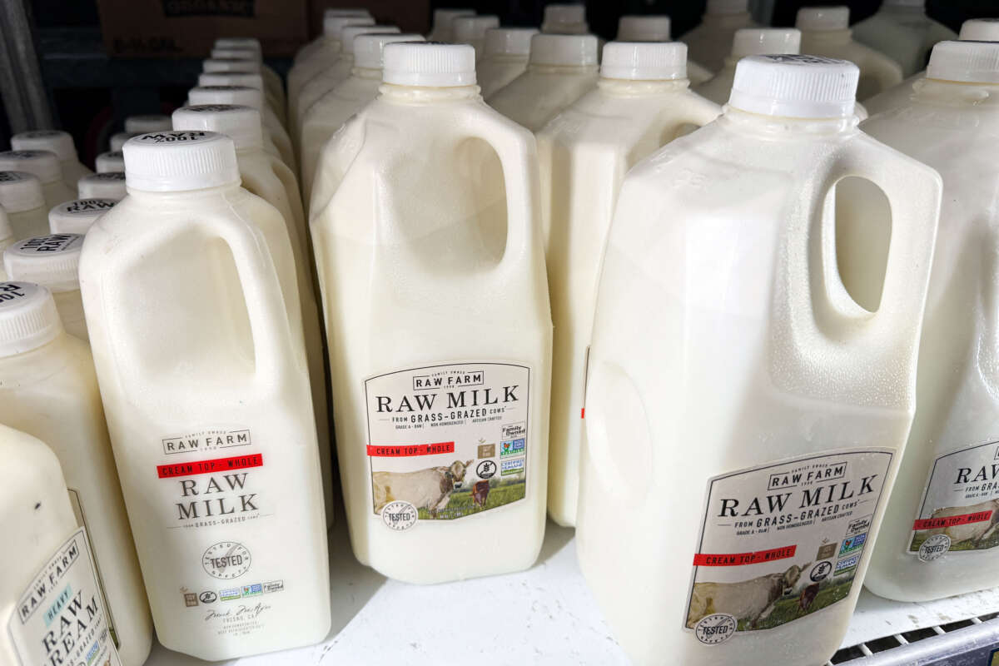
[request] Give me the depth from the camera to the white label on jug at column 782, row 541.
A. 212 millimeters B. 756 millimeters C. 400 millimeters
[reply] C.
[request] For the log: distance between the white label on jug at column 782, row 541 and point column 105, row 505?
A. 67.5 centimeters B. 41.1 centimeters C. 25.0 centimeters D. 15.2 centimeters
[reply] C.
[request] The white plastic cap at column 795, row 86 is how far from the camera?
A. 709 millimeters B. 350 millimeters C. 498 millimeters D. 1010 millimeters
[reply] B.
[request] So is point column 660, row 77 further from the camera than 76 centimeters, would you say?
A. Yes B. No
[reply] B.
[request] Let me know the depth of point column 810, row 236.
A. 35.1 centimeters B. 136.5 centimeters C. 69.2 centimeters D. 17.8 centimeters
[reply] A.
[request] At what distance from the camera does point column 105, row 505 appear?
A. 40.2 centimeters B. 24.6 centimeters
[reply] A.
